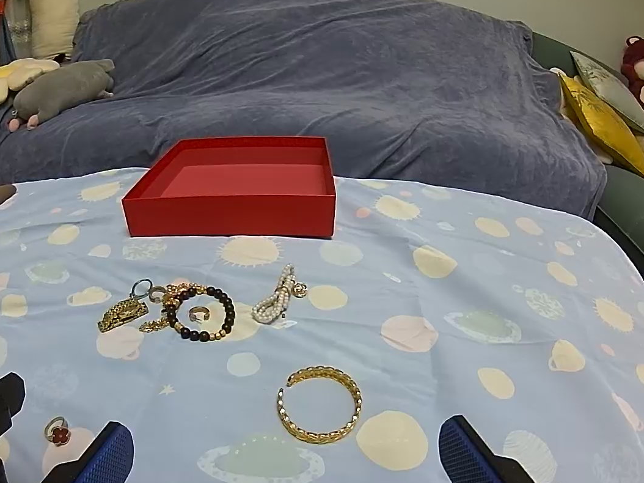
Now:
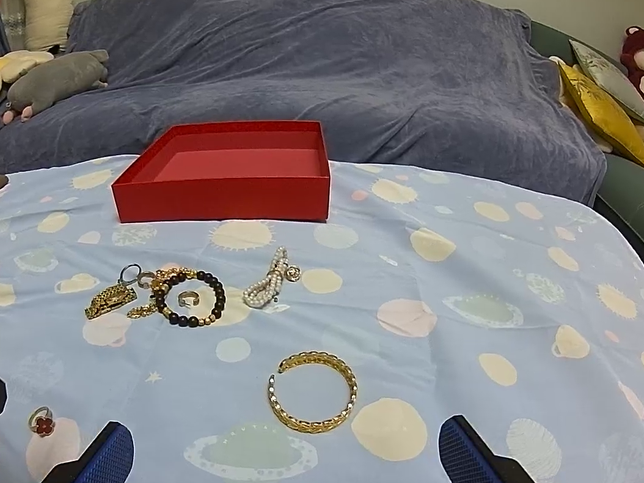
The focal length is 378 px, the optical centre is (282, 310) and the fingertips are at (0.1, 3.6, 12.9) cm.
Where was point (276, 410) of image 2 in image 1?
[285, 422]
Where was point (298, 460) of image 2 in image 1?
[306, 469]
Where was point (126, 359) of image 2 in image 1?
[139, 372]
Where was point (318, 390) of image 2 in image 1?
[325, 403]
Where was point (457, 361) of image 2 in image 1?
[457, 375]
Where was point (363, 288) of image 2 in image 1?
[367, 304]
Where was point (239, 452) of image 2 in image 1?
[250, 462]
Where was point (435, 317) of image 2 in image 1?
[436, 333]
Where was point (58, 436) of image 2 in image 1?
[74, 445]
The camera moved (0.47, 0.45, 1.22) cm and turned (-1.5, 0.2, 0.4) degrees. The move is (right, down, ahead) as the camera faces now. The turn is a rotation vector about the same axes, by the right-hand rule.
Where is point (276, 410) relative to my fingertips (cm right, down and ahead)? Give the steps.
Match in image 1: (285, 422)
Lens distortion: small
With the camera's turn undone = (285, 422) rotated by (1.5, -0.2, -0.4) degrees = (284, 411)
Shift in x = 284 - 276 = 8 px, too small to triangulate
Estimated depth ~ 22.6 cm
Right of the camera = (x - centre x) * depth / focal length = (276 - 282) * 22.6 / 378 = -0.4 cm
Down from the camera = (y - centre y) * depth / focal length = (410 - 310) * 22.6 / 378 = 6.0 cm
Offset = (right, down, depth) - fingertips = (-0.4, 6.0, 22.6) - (0.1, 3.6, 12.9) = (-0.5, 2.4, 9.7) cm
Between the fingers? no
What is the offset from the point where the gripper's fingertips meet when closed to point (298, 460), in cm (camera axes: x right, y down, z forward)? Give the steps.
Match in image 1: (306, 469)
Lens distortion: small
With the camera's turn undone = (306, 469) rotated by (1.5, -0.2, -0.4) degrees = (305, 457)
Shift in x = 305 - 298 = 7 px, too small to triangulate
Estimated depth ~ 20.3 cm
Right of the camera ~ 0.9 cm
Down from the camera ~ 8.5 cm
Offset = (right, down, depth) - fingertips = (0.9, 8.5, 20.3) - (0.1, 3.6, 12.9) = (0.8, 4.9, 7.4) cm
Between the fingers? no
